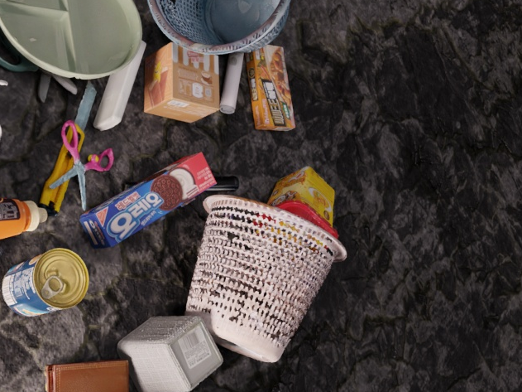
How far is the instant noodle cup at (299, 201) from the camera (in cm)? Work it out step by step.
Opposite edges: (267, 202), (338, 241)
Actual size across the view ≈ 13.5 cm
Size in pixels = sqrt((338 - 267)^2 + (241 - 202)^2) = 81 px
Focal length ≈ 760 px
Depth = focal length * actual size / size in pixels = 760 * 13.5 / 81 = 126.7 cm
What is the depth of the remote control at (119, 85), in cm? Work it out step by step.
Opposite edges: (141, 41), (112, 128)
Actual size across the view ≈ 13.7 cm
Size in pixels = sqrt((141 - 112)^2 + (128 - 41)^2) = 92 px
Depth = focal length * actual size / size in pixels = 760 * 13.7 / 92 = 113.2 cm
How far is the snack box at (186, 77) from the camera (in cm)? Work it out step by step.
Opposite edges: (172, 42), (172, 119)
Actual size across the view ≈ 12.2 cm
Size in pixels = 119 - 42 = 77 px
Depth = focal length * actual size / size in pixels = 760 * 12.2 / 77 = 120.4 cm
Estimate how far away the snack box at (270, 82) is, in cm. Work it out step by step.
Opposite edges: (264, 46), (277, 130)
Actual size across the view ≈ 15.0 cm
Size in pixels = sqrt((277 - 264)^2 + (130 - 46)^2) = 85 px
Depth = focal length * actual size / size in pixels = 760 * 15.0 / 85 = 134.1 cm
